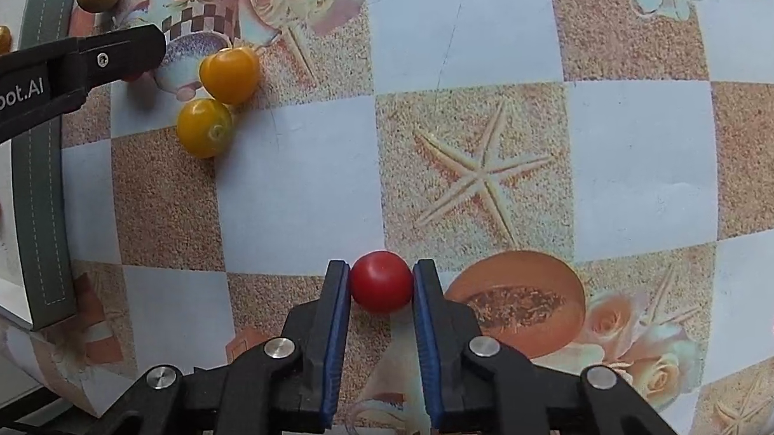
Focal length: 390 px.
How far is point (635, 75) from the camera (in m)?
0.11
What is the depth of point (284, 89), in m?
0.14
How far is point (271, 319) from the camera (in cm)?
14.2
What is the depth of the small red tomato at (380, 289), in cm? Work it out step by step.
True size ~ 1.9 cm
Endpoints: (380, 251), (380, 313)
Apparent size = 313 - 251 = 62 px
Depth = focal length * true size / apparent size = 390 * 1.9 / 62 = 12.0 cm
